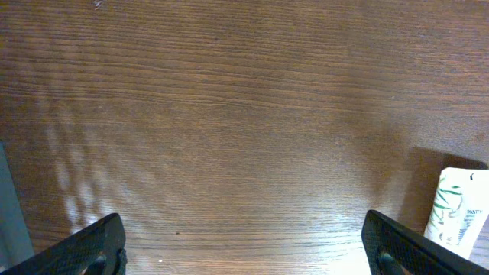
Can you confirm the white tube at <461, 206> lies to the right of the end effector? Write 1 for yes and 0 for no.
1
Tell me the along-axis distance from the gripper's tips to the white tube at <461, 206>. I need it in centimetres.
around 14.0 cm
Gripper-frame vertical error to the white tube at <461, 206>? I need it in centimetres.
11.5 cm down
